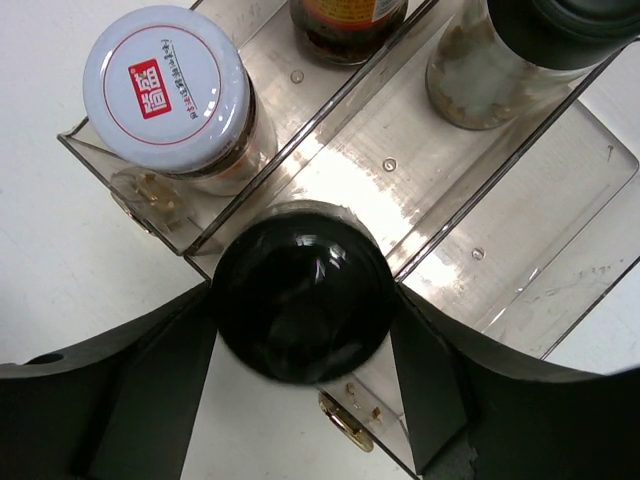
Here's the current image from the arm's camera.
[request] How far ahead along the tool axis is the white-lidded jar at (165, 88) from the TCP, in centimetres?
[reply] That'd be 5.4 centimetres.
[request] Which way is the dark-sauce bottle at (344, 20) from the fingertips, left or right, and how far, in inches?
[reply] Probably 0.7 inches to the right.
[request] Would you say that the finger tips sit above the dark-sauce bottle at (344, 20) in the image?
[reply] No.
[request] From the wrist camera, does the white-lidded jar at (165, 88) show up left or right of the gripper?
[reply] Pretty sure it's left.
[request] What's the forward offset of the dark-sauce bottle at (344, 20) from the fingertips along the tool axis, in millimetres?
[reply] 118 millimetres or so.
